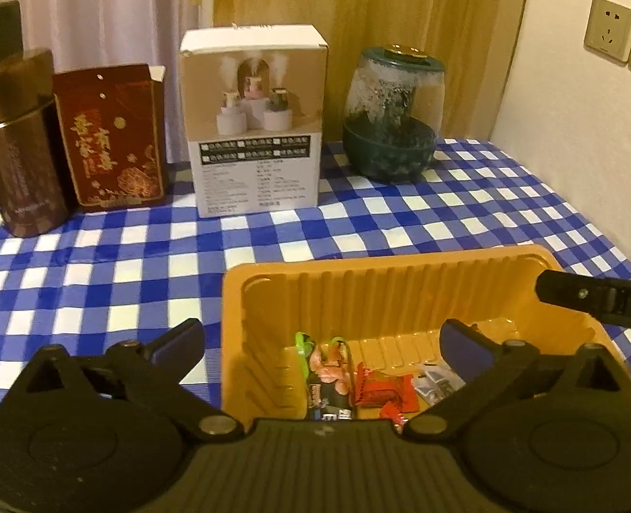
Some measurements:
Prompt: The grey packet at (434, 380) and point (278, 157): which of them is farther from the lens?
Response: Point (278, 157)

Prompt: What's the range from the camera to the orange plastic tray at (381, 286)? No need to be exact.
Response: 10 in

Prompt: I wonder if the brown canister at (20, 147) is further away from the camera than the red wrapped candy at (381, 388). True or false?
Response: True

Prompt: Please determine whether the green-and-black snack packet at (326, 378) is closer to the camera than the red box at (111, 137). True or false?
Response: True

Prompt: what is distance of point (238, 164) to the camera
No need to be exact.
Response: 14 in

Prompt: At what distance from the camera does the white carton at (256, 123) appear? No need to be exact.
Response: 13 in

